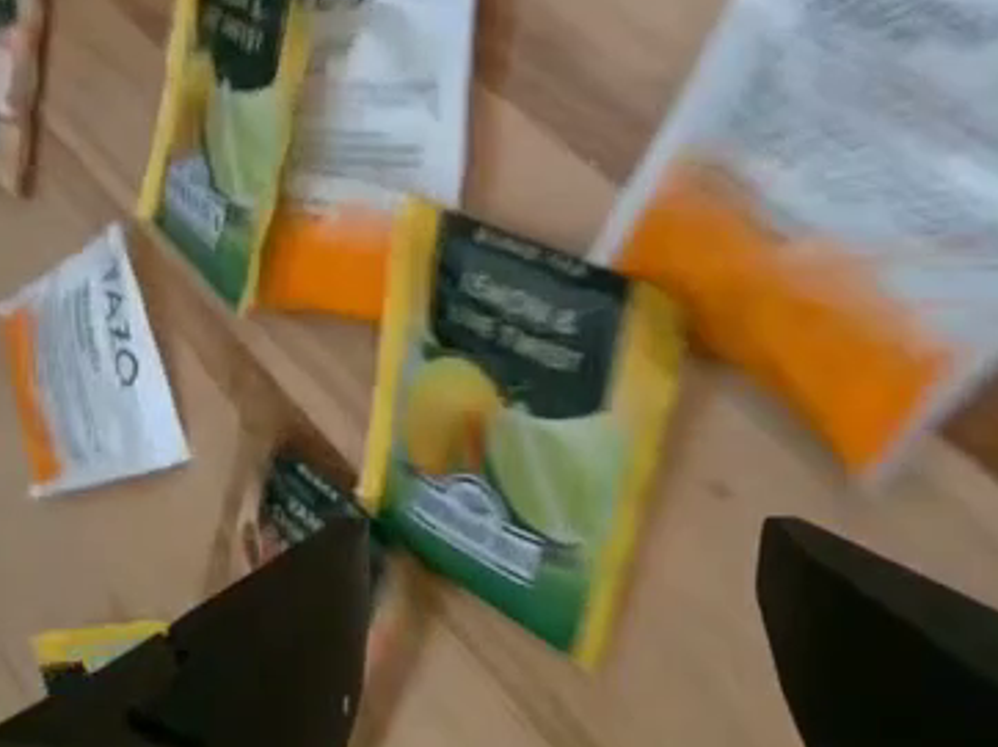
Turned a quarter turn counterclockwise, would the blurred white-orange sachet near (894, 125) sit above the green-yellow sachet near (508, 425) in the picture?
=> yes
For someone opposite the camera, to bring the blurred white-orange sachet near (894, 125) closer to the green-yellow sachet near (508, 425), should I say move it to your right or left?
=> right
